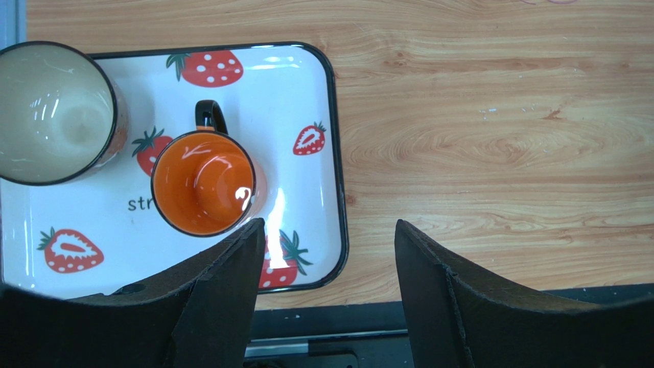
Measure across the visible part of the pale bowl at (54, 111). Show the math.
Actual span ≈ 12.4 cm
Opposite edges: (58, 44), (58, 183)
Span in the image = 183 - 44 = 139 px
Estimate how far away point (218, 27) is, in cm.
37.3
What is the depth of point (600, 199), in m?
0.387
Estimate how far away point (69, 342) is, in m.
0.042
